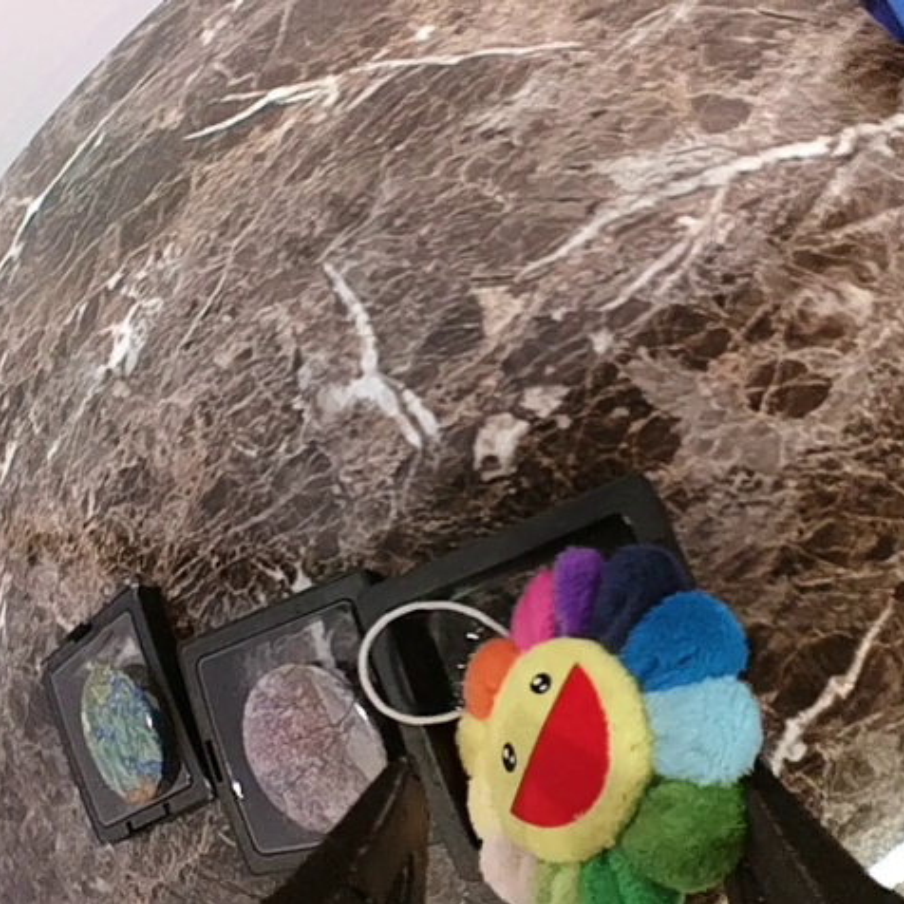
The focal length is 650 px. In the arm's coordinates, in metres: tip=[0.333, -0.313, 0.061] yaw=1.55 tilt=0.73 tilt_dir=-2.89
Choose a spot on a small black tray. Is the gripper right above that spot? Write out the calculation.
Small black tray: at (126, 637)
Going straight down, the gripper lands at: (561, 797)
Gap right in the image ~ -0.145 m
Gap up in the image ~ 0.021 m
Image right, in the arm's axes = (cos(yaw), sin(yaw)) = (cos(1.55), sin(1.55)) = (0.021, 1.000)
Image up, in the arm's axes = (-sin(yaw), cos(yaw)) = (-1.000, 0.021)
Move = gap right * image right + gap up * image up = -0.145 * (0.021, 1.000) + 0.021 * (-1.000, 0.021) = (-0.024, -0.145) m
Target = tip + move = (0.333, -0.313) + (-0.024, -0.145) = (0.309, -0.458) m
Distance to move = sqrt((-0.024)**2 + (-0.145)**2) = 0.147 m
Lined up (within 0.02 m)? 0.147 >= 0.02, so no
